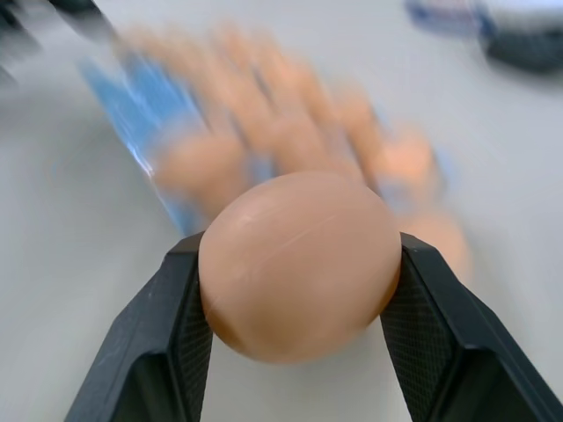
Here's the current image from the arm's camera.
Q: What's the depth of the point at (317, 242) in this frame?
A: Somewhere near 6.9 cm.
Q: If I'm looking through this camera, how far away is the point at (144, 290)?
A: 6.6 cm from the camera.
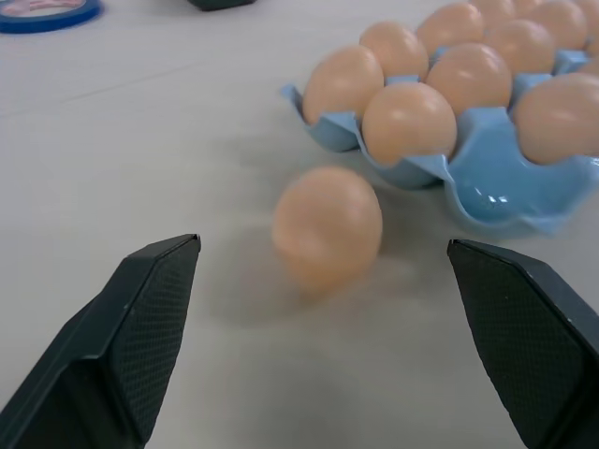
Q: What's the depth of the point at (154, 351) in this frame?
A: Somewhere near 7.1 cm.
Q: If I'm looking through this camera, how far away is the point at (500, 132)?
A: 15.9 cm from the camera.
